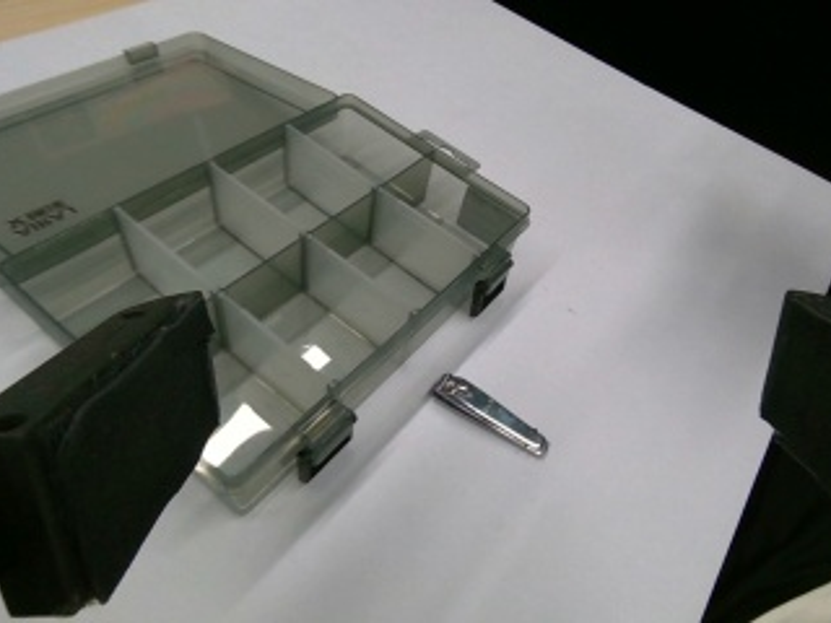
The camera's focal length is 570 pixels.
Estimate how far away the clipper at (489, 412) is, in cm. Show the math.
True size: about 5.9 cm
Edge pixels: (436, 380), (547, 447)
Size in the image = sqrt((547 - 436)^2 + (447 - 380)^2) = 130 px
Distance from the camera = focal length * true size / size in the image = 570 * 5.9 / 130 = 25.9 cm
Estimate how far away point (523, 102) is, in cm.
43.7
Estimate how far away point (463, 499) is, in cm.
23.5
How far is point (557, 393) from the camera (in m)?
0.278
